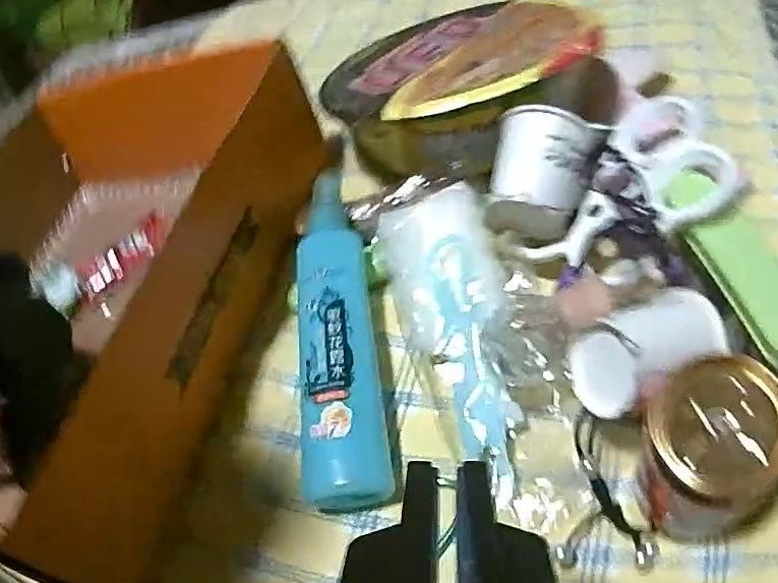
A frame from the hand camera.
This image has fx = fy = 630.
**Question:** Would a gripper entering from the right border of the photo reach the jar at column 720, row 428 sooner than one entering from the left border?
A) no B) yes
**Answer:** B

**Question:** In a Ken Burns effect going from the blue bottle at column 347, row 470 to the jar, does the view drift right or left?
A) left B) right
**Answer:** B

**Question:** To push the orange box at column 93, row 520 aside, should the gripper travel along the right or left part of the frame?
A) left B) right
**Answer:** A

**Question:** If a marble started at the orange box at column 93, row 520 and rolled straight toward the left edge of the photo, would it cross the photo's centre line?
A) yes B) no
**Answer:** B

